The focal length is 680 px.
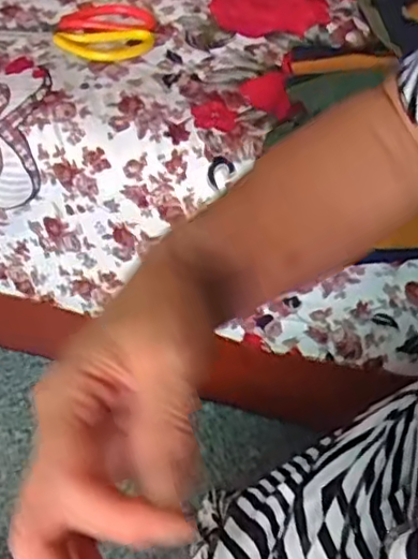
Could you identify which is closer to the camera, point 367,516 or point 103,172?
point 367,516

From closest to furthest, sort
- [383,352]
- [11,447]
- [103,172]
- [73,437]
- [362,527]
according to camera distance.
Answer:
[73,437] → [362,527] → [103,172] → [383,352] → [11,447]

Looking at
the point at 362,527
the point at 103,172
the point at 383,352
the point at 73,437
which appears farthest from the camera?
the point at 383,352

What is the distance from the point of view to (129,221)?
0.613 meters

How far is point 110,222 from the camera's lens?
621 mm

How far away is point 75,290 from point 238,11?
0.353 meters

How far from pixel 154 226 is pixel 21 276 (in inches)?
7.55

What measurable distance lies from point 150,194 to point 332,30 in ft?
0.962

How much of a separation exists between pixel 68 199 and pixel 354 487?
364 mm

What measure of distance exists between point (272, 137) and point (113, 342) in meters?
0.365

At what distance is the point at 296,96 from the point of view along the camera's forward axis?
61.7 cm

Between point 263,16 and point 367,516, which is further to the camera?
point 263,16

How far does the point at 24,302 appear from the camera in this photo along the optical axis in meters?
0.749

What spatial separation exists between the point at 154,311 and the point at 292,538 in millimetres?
196

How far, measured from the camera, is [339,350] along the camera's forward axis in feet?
2.252

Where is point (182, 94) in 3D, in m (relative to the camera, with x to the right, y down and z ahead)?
(-0.024, -0.171, 0.624)

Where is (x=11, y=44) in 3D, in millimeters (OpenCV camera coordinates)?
(-201, -239, 668)

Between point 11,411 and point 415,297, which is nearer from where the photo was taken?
point 415,297

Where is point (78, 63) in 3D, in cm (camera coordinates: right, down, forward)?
(-12.8, -21.2, 65.0)

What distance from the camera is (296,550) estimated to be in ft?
1.242

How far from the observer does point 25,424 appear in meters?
0.932

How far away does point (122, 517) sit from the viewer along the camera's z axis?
0.708 ft

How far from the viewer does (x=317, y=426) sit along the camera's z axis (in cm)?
75.0
